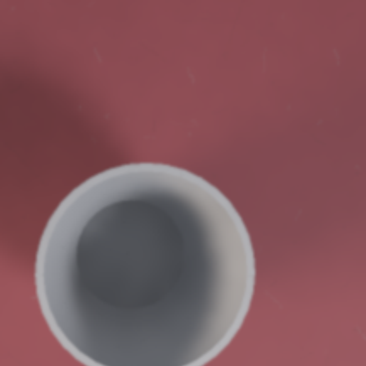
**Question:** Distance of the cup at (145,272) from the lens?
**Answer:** It's roughly 0.403 m from the lens.

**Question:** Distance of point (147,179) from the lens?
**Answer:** It's roughly 0.336 m from the lens.

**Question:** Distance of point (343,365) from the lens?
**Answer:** It's roughly 0.421 m from the lens.

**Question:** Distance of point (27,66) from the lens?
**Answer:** It's roughly 0.399 m from the lens.

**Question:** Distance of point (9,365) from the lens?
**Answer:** It's roughly 0.397 m from the lens.

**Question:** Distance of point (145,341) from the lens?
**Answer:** It's roughly 0.353 m from the lens.

